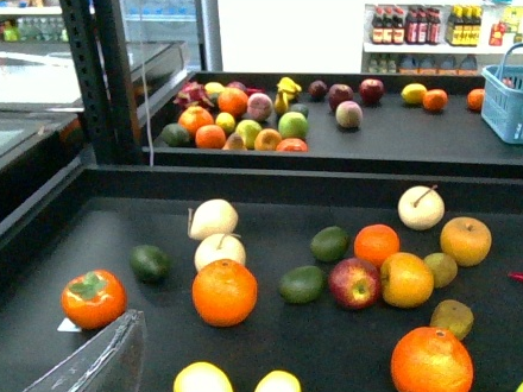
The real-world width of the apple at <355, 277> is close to 8 centimetres.
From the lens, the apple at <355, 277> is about 72 centimetres away.
